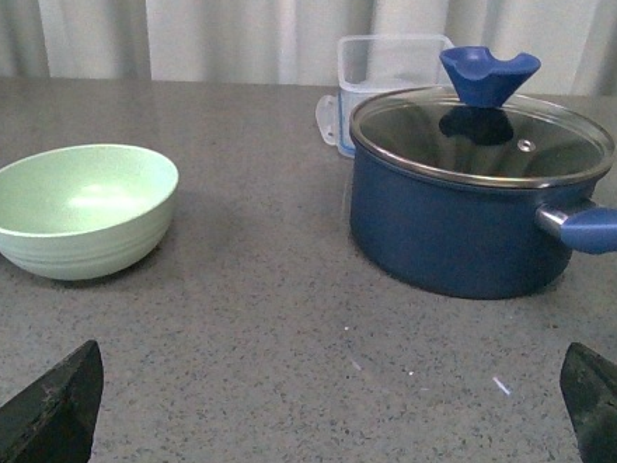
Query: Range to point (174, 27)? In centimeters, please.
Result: 75.1 centimeters.
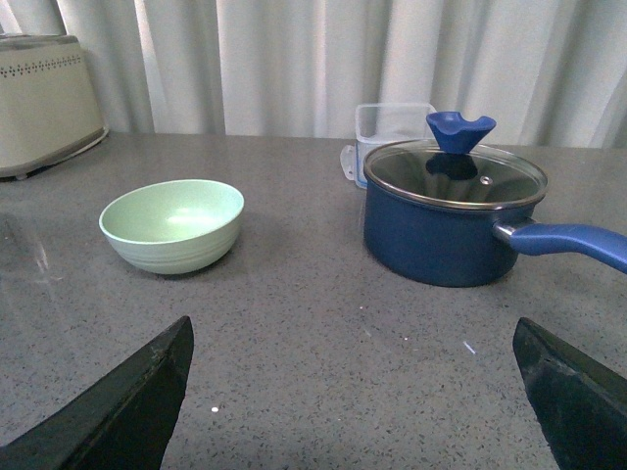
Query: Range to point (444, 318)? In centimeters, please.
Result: 33.3 centimeters.
